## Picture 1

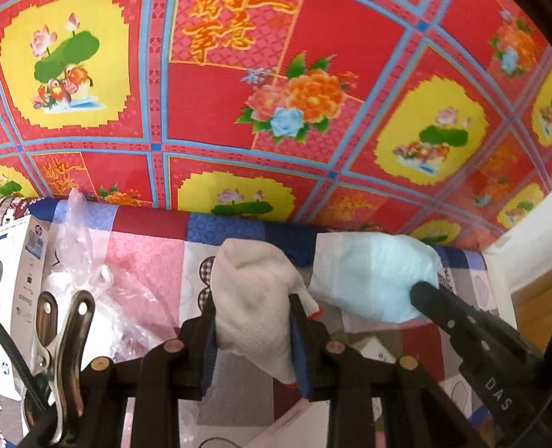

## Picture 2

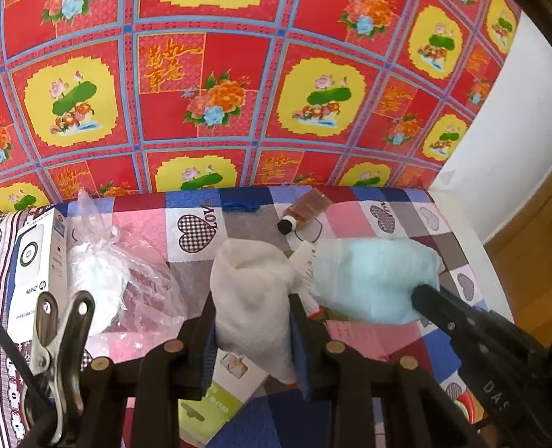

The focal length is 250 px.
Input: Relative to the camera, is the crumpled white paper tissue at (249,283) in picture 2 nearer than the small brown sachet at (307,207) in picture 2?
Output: yes
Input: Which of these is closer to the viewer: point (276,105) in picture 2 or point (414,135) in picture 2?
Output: It looks like point (276,105) in picture 2 is nearer.
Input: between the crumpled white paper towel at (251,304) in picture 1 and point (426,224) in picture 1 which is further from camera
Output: Point (426,224) in picture 1 is further away.
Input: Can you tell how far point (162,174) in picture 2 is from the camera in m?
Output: Approximately 0.299m.
